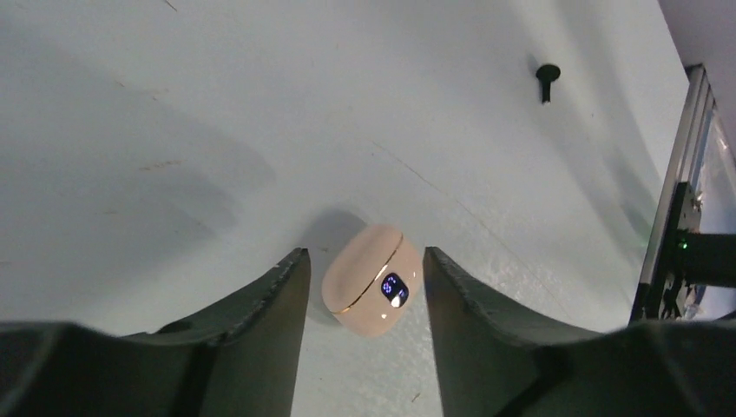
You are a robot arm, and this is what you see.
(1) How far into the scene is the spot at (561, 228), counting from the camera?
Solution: The camera depth at the spot at (561, 228) is 32.0 cm.
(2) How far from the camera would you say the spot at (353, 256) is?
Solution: From the lens, the spot at (353, 256) is about 17.8 cm away.
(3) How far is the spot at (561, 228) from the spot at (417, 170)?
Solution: As the crow flies, the spot at (561, 228) to the spot at (417, 170) is 17.0 cm.
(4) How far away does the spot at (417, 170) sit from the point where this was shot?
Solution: From where the picture was taken, the spot at (417, 170) is about 22.6 cm away.
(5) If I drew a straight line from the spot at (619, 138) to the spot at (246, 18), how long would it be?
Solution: Measured in 3D, the distance from the spot at (619, 138) to the spot at (246, 18) is 38.8 cm.
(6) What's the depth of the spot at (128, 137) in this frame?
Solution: The spot at (128, 137) is at a depth of 14.1 cm.
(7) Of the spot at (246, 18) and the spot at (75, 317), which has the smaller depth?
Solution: The spot at (246, 18) and the spot at (75, 317) differ in depth, and the closer of them is the spot at (75, 317).
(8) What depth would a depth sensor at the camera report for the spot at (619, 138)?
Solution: The spot at (619, 138) lies at roughly 39.0 cm from the camera.
